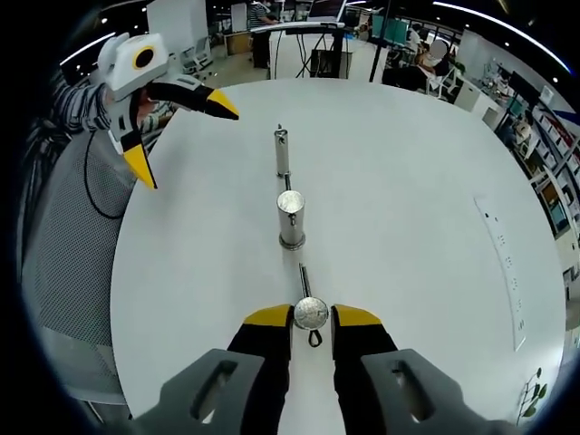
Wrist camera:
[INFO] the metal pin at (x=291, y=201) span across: 1.8 cm
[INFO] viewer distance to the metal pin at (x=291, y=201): 13.3 cm
